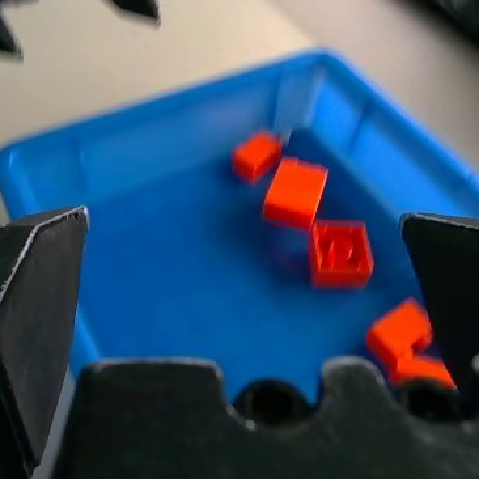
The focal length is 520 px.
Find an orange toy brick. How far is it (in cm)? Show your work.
Position in the image: (292, 200)
Edge pixels: (270, 186), (320, 201)
Span in pixels = √((320 − 270)² + (201 − 186)²) = 52 px
Actual span ≈ 3.0 cm
Depth = focal length × actual span / span in pixels = 520 × 3.0 / 52 = 30.0 cm
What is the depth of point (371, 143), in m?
0.31
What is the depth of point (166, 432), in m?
0.05
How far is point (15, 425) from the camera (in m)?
0.07
